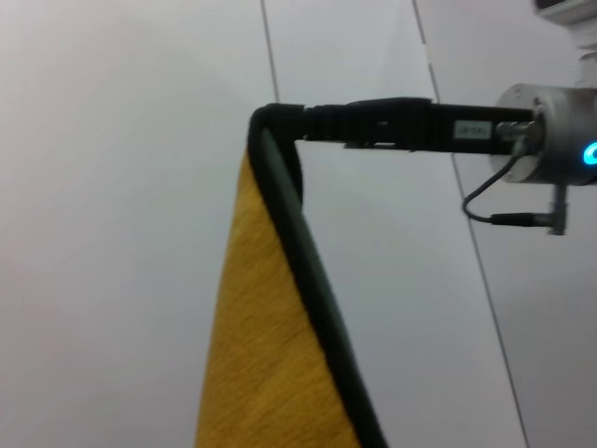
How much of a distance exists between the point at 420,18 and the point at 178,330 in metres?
0.62

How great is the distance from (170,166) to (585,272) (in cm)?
56.9

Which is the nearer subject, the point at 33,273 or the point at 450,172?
the point at 33,273

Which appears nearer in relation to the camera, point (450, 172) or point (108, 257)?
point (108, 257)

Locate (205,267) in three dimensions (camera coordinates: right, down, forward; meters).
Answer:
(-0.082, 0.038, 0.535)

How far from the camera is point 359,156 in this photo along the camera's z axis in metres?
0.70

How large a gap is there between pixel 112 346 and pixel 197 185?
16.5cm

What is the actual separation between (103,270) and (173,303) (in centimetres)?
6.8

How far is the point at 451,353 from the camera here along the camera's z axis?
2.487 ft

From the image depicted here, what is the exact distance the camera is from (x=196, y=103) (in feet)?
1.84

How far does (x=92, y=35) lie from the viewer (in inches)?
20.80

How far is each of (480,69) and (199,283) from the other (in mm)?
532

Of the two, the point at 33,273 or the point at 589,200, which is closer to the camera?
the point at 33,273

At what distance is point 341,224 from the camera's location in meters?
0.67

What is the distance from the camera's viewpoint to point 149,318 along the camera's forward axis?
1.633 feet

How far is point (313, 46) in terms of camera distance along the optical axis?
2.261 feet

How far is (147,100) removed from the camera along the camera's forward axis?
536 mm

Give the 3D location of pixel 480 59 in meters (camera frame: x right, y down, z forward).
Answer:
(0.268, -0.239, 0.815)

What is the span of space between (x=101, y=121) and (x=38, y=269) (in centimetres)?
14.1

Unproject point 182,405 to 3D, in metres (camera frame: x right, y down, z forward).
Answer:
(-0.097, 0.157, 0.502)

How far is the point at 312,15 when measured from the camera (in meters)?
0.69
